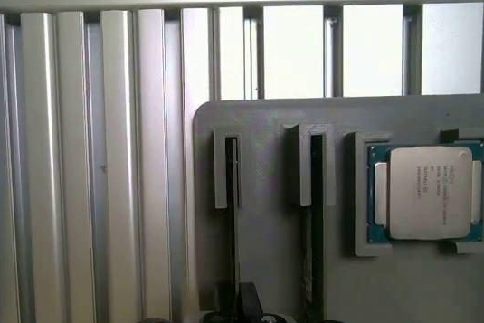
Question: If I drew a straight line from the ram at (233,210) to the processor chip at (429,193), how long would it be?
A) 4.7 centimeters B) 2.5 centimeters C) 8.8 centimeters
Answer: C

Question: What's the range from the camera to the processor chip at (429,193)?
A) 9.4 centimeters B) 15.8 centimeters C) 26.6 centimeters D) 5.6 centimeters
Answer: B

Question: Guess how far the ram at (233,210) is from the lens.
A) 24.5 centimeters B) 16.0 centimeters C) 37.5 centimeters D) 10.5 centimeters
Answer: B

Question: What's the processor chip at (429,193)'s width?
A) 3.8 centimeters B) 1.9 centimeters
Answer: A

